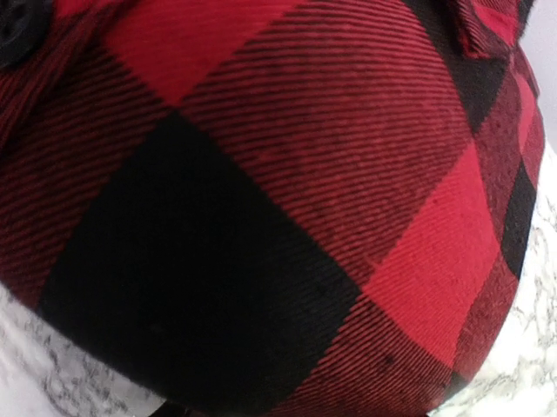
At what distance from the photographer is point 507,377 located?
0.161m

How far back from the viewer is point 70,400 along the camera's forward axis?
0.075 metres

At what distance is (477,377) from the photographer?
0.477 feet

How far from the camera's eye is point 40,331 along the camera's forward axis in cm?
7.5

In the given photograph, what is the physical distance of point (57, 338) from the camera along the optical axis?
3.03 inches

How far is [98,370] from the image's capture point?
0.081 metres

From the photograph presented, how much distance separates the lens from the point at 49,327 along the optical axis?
7.6cm
